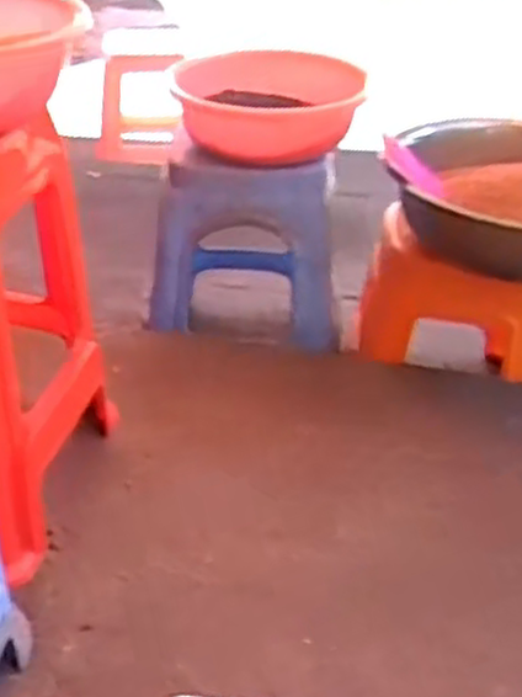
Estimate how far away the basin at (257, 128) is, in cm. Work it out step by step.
Endpoints: (171, 89), (366, 89)
Actual span ≈ 33.3 cm
Span in the image = 366 - 171 = 195 px
Focal length ≈ 930 px
Depth = focal length × actual span / span in the image = 930 × 33.3 / 195 = 158.8 cm
